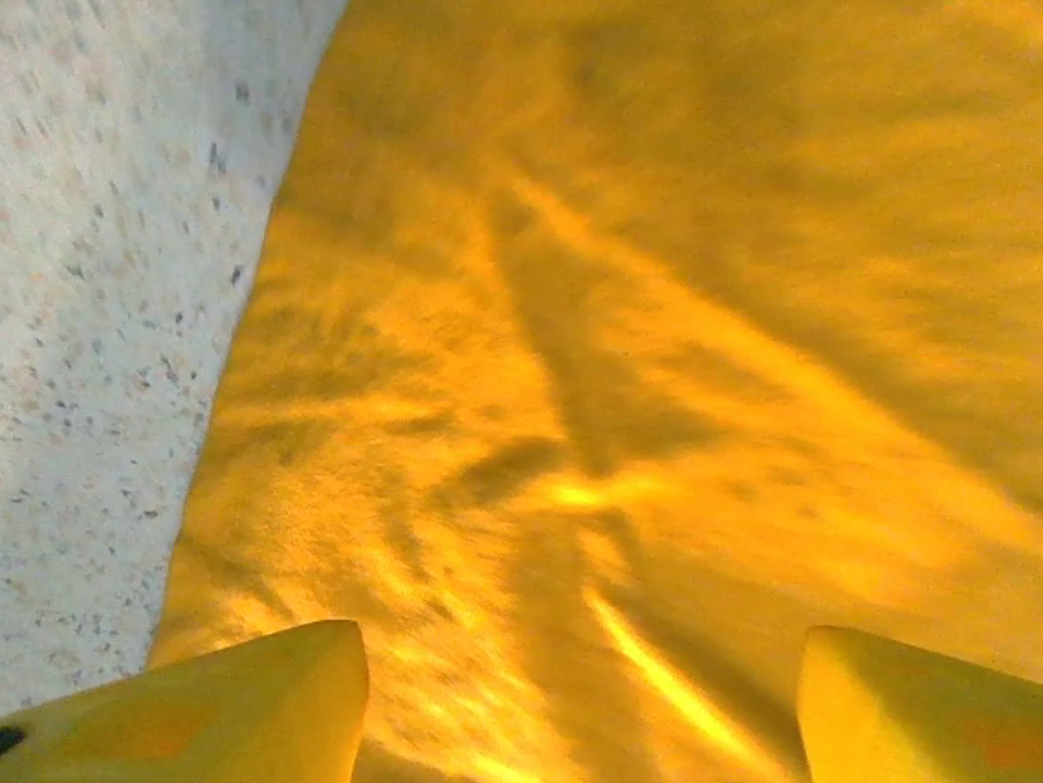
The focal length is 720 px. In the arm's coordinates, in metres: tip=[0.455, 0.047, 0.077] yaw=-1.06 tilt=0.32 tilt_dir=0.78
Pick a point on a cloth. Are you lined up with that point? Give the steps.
Cloth: pixel (699, 319)
Going straight down, the gripper lands at: (608, 509)
Error right in the image ≈ 0.019 m
Error up in the image ≈ 0.042 m
Image right, in the arm's axes = (cos(yaw), sin(yaw)) = (cos(-1.06), sin(-1.06)) = (0.489, -0.872)
Image up, in the arm's axes = (-sin(yaw), cos(yaw)) = (0.872, 0.489)
Move = error right × image right + error up × image up = 0.019 × (0.489, -0.872) + 0.042 × (0.872, 0.489) = (0.046, 0.004) m
Goal = tip + move = (0.455, 0.047) + (0.046, 0.004) = (0.501, 0.051) m
Distance to move = √(0.046² + 0.004²) = 0.046 m
Lined up (within 0.02 m)? 0.046 ≥ 0.02, so no
